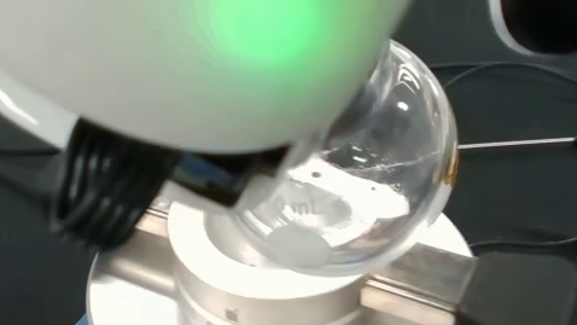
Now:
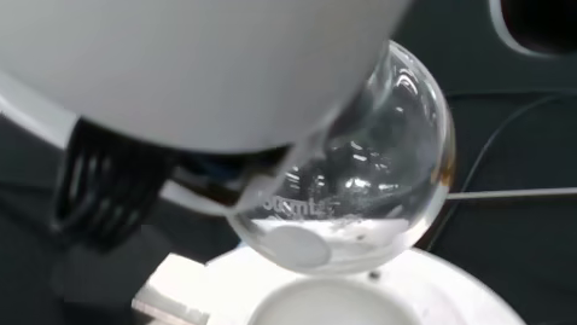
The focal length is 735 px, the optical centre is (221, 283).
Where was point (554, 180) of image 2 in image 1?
[486, 135]
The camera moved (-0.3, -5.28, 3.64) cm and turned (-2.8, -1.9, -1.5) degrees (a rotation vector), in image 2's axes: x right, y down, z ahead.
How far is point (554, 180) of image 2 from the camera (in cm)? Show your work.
In image 1: (486, 135)
Lens distortion: small
Corrected for the turn = (486, 135) rotated by (2.8, 1.9, 1.5) degrees = (521, 103)
Disparity in y = 103 − 180 = -77 px
Pixels from centre = 103 − 283 = -180 px
Depth = (focal length × move down − pixels from centre × move ahead) / disparity = (735 × (-5.28) − (-180) × 3.64) / (-77) = (-3880.8 − (-655.2)) / (-77) = -3225.6 / (-77) = 41.9 cm
